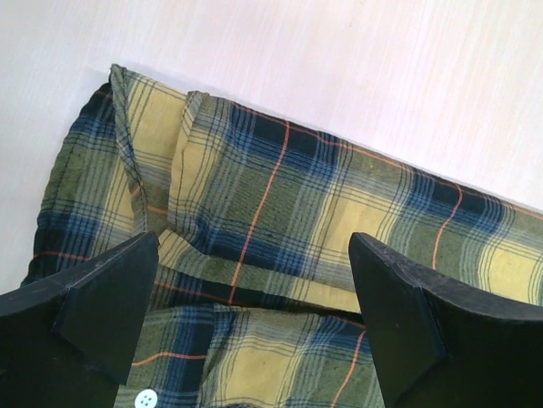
A stop to keep the white button seen at column 146, row 400 from being shoved away by the gripper should go on which side of the white button seen at column 146, row 400, left or right, in the camera's view?

Left.

Going by the picture, should the white button seen at column 146, row 400 be shifted left or right to make it more off-centre?

Left.

